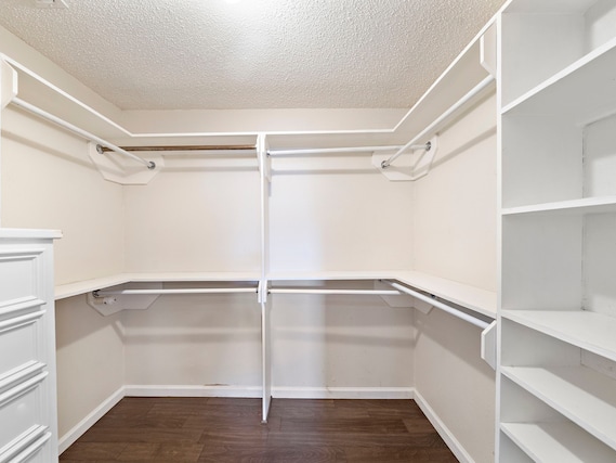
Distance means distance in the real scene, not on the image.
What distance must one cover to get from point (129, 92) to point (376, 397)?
2740mm

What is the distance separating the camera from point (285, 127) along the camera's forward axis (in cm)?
197

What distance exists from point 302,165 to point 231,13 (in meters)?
1.00

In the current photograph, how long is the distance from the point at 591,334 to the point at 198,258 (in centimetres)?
201

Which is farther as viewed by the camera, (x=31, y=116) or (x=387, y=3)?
(x=31, y=116)

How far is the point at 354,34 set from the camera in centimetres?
125

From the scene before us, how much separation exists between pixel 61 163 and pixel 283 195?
52.1 inches

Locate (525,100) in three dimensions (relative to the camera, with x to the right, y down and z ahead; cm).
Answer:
(60, -36, 75)

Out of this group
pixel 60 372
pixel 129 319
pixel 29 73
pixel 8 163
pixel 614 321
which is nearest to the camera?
pixel 614 321

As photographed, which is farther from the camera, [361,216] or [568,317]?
[361,216]

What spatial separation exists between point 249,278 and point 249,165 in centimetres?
84

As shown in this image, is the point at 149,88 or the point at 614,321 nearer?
the point at 614,321

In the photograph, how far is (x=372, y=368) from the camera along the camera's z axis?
78.9 inches

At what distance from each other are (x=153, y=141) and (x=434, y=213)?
6.55 ft

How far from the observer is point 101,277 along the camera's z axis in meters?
1.72

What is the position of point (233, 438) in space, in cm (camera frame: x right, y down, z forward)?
(-45, 123, 156)

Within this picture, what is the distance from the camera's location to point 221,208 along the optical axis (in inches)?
77.8

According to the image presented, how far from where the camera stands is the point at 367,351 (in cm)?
201

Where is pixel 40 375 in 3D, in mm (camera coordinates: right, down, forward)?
(-911, 490, 882)

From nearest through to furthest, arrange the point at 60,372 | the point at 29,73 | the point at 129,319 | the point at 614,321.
the point at 614,321 < the point at 29,73 < the point at 60,372 < the point at 129,319

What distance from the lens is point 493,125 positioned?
121 centimetres

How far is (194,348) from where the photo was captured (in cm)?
199

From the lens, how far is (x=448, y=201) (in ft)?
5.10
